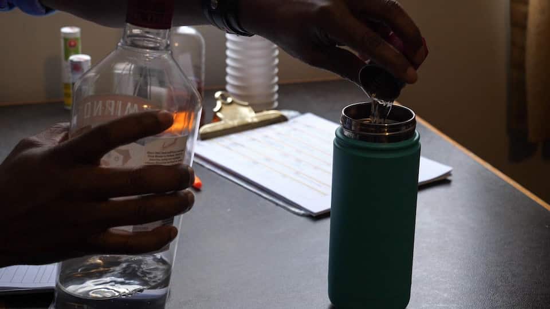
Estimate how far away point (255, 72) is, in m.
1.65
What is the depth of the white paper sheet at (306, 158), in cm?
139.5
